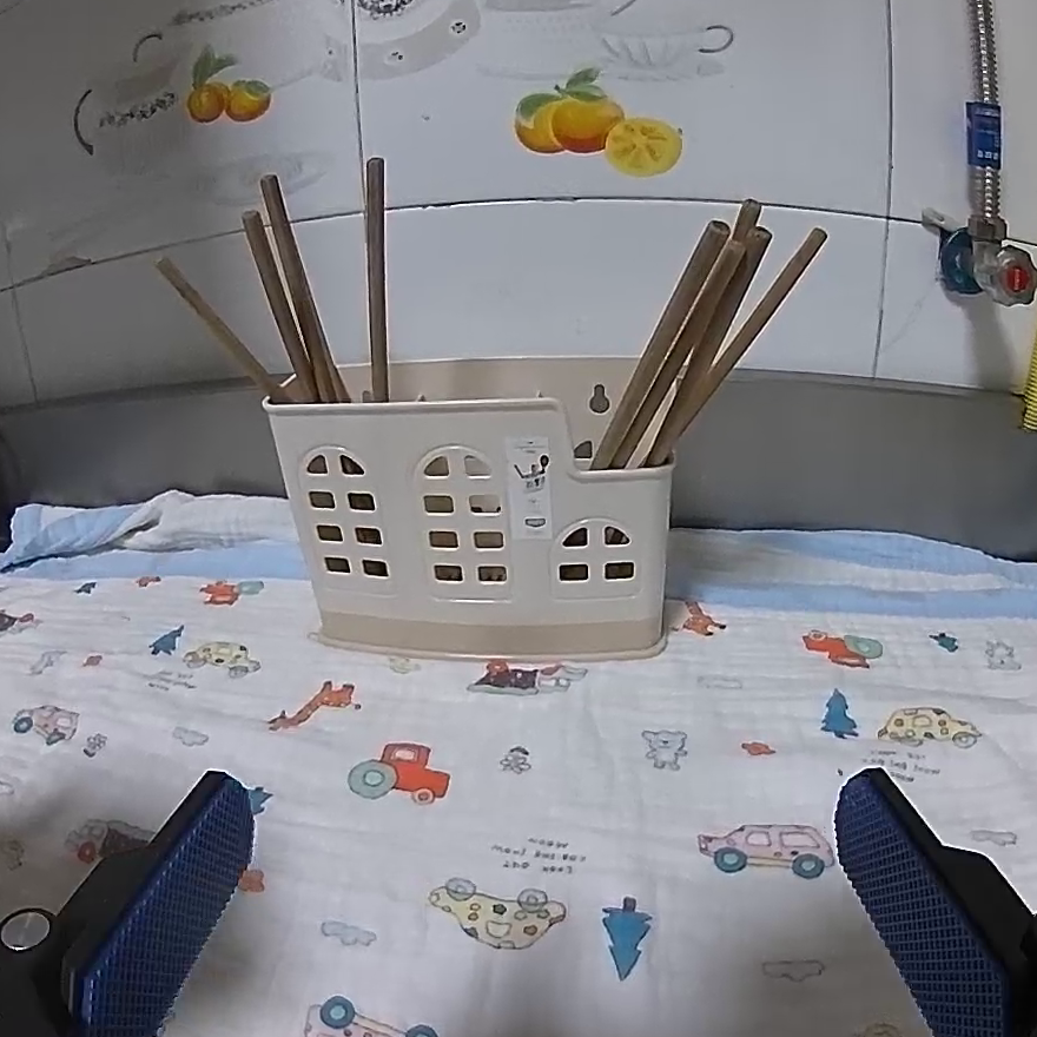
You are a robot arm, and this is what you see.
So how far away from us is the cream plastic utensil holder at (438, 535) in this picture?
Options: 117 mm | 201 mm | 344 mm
344 mm

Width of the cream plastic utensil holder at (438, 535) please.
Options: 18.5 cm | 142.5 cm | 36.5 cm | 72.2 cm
18.5 cm

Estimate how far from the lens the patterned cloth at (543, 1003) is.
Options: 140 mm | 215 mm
215 mm

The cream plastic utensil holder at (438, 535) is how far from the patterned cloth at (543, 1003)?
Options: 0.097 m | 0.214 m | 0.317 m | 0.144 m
0.214 m

